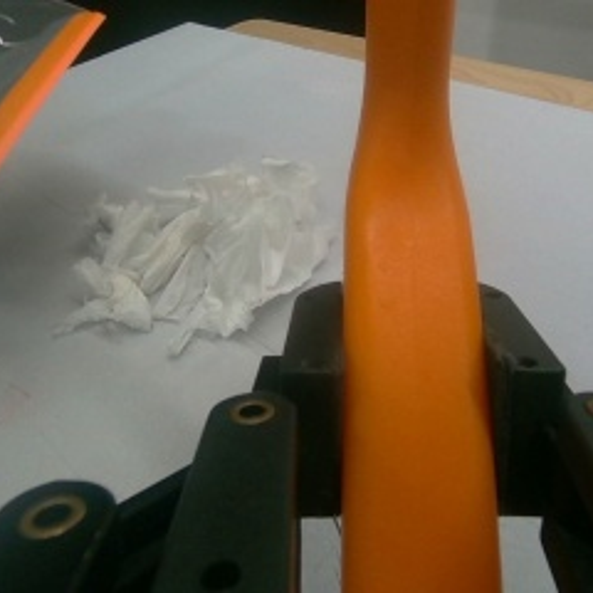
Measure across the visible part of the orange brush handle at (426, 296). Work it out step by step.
Actual size ≈ 2.2 cm
Edge pixels: (347, 296), (478, 296)
Size in the image = 478 - 347 = 131 px
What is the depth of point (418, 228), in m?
0.094
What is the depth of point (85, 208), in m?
0.353
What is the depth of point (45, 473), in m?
0.212
